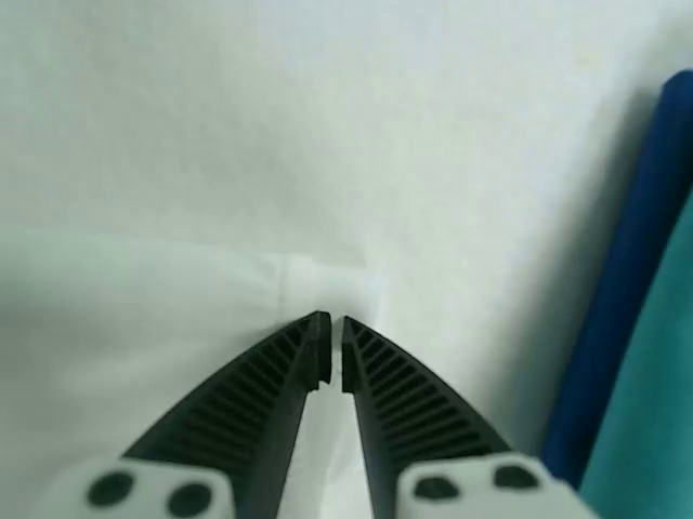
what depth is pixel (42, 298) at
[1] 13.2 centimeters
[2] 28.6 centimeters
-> 1
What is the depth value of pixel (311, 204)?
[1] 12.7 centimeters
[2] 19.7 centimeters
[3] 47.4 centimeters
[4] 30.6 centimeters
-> 1
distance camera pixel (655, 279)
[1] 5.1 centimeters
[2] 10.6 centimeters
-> 2
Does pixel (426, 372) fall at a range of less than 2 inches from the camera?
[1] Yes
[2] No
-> 2
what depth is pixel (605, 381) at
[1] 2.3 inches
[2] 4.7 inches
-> 2
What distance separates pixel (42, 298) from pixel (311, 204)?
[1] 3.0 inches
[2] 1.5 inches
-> 1
